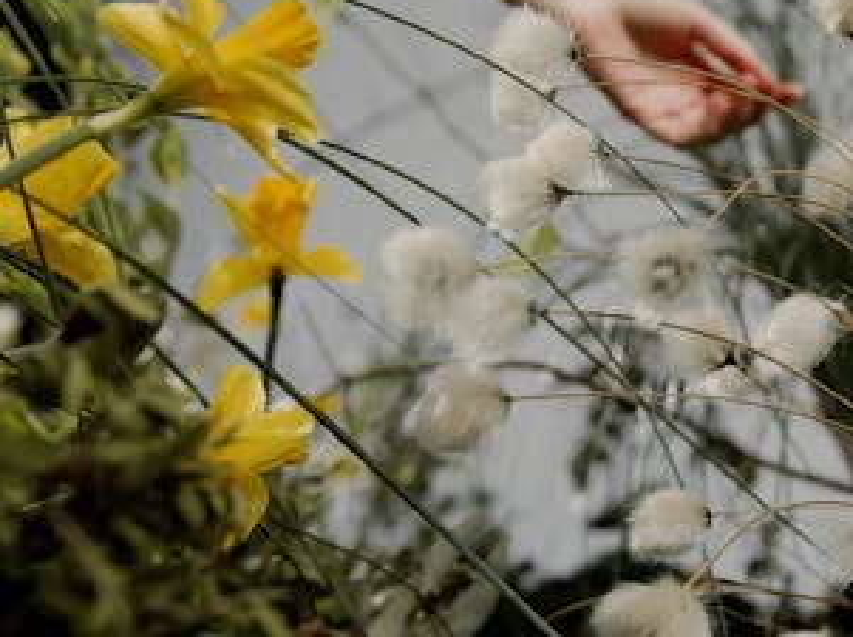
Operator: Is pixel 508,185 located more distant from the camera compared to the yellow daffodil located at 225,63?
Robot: Yes.
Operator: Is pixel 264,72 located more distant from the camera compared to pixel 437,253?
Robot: No.
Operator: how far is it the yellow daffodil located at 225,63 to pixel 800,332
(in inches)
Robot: Around 12.0 inches.
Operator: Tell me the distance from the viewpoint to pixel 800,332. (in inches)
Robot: Around 42.9 inches.
